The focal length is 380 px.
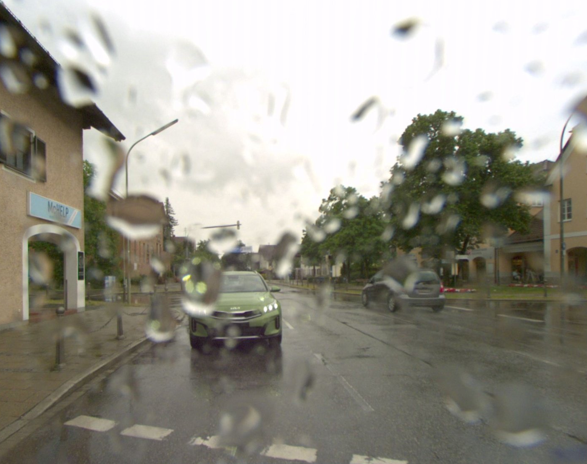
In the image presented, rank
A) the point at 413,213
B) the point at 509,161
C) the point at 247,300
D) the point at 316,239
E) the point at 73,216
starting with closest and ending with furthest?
the point at 247,300 → the point at 73,216 → the point at 413,213 → the point at 509,161 → the point at 316,239

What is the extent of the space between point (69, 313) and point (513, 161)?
105ft

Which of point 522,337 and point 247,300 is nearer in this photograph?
point 247,300

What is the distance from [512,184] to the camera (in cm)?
2744

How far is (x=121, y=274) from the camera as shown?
3791 centimetres

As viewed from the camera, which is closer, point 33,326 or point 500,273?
point 33,326

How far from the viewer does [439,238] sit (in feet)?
104

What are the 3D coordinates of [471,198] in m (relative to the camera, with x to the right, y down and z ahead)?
(11.88, -2.06, 28.83)

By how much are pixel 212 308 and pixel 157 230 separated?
59582 mm

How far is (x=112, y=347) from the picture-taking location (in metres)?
7.41

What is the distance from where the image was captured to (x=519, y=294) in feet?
80.1

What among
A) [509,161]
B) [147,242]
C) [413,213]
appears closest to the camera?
[413,213]

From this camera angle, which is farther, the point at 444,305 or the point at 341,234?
the point at 341,234

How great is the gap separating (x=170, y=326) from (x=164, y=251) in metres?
60.7

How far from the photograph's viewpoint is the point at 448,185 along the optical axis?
1081 inches

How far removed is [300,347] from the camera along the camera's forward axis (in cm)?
780

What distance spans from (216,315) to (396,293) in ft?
27.0

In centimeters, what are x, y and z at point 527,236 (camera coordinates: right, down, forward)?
(1981, 69, 3667)

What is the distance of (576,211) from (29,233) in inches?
1378

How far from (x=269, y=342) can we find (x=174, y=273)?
68926 mm

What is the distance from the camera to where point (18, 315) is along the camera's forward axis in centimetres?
848

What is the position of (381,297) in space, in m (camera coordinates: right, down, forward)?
(2.98, 2.39, 14.00)

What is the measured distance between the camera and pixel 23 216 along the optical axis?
8996 millimetres
